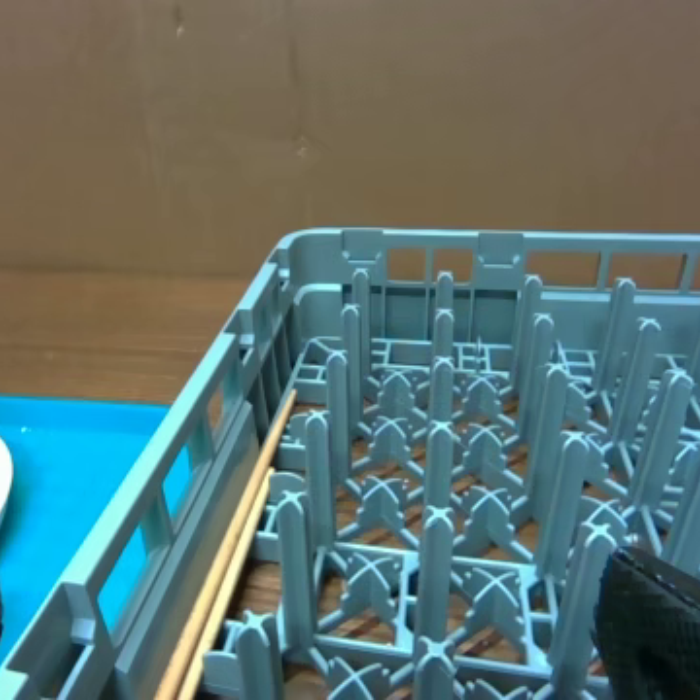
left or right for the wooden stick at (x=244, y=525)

left

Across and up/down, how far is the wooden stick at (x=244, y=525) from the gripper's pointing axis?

2.7 cm left and 14.0 cm down

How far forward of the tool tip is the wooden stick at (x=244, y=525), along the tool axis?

17.7 cm

